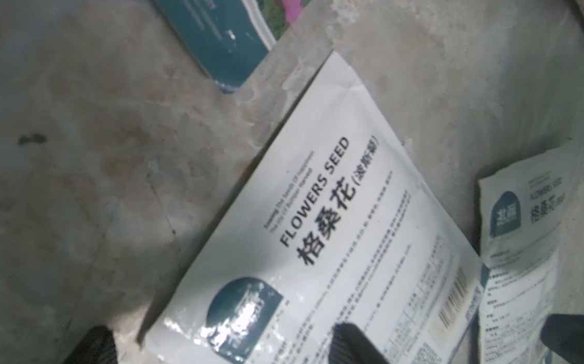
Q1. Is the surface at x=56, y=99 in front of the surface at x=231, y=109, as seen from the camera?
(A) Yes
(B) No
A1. A

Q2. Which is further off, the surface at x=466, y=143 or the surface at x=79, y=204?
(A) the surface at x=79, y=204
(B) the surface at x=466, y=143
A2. B

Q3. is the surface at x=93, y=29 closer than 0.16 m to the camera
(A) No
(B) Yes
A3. B

